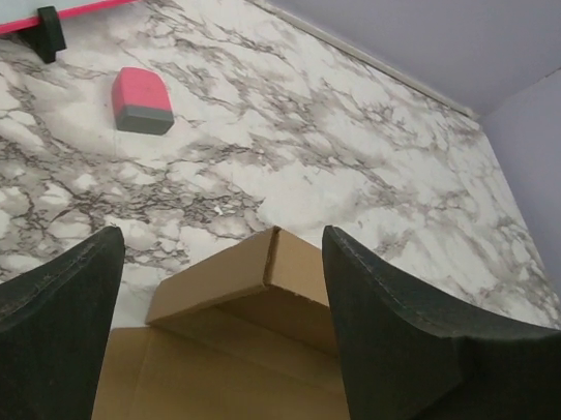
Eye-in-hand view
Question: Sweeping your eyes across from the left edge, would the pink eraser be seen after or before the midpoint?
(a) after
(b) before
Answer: (b) before

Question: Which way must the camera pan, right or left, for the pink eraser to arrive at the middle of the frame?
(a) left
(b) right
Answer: (a) left

